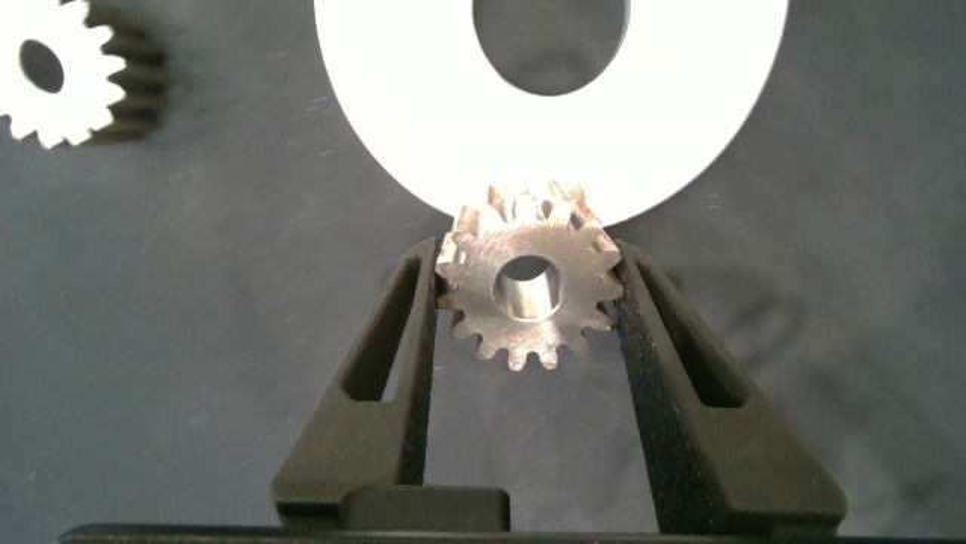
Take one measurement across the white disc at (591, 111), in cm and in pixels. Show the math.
True size ≈ 12.7 cm
Edge pixels: (344, 111), (747, 111)
Size in pixels = 747 - 344 = 403 px
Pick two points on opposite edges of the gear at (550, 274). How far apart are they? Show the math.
True size ≈ 3.6 cm
Edge pixels: (445, 284), (611, 269)
Size in pixels = √((611 - 445)² + (284 - 269)²) = 167 px
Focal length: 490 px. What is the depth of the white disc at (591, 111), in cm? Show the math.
Depth = focal length · true size / size in pixels = 490 · 12.7 / 403 = 15.4 cm
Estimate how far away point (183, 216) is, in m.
0.17
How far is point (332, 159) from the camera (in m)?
0.16
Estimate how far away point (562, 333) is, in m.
0.12
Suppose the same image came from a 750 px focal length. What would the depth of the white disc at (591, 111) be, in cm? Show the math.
Depth = focal length · true size / size in pixels = 750 · 12.7 / 403 = 23.6 cm
